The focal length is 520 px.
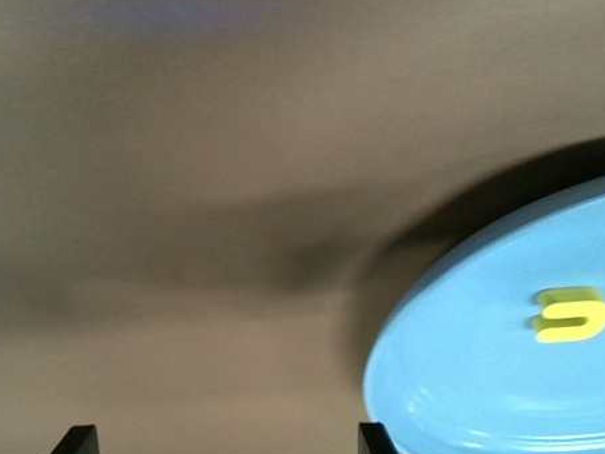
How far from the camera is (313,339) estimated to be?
9.00 inches

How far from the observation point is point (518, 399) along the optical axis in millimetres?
246

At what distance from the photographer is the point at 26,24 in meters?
0.139

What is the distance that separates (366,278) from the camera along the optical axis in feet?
0.666

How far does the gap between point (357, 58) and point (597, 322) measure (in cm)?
13.7

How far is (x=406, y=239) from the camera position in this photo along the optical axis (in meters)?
0.190

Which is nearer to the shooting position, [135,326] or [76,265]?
[76,265]

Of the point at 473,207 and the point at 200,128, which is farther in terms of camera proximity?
the point at 473,207

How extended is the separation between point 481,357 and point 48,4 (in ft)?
0.678

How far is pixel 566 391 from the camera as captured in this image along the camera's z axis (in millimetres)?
243

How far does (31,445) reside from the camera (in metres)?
0.299

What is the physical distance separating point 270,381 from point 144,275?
0.087 metres

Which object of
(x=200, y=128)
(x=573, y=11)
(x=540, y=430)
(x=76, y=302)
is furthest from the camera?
(x=540, y=430)

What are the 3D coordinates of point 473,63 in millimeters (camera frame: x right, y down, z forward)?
(47, -45, 148)

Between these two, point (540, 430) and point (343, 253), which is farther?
point (540, 430)

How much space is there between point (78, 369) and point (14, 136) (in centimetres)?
13.1

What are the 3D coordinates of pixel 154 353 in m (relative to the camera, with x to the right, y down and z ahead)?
(-0.070, 0.059, 0.236)

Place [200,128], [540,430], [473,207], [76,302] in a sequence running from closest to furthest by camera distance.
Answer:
[200,128] → [473,207] → [76,302] → [540,430]

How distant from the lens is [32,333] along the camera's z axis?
0.227 m

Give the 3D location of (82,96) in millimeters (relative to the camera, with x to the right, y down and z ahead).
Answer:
(-67, -39, 153)

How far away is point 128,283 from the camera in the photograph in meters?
0.206

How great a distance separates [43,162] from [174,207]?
0.151ft

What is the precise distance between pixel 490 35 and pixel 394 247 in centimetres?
7.9
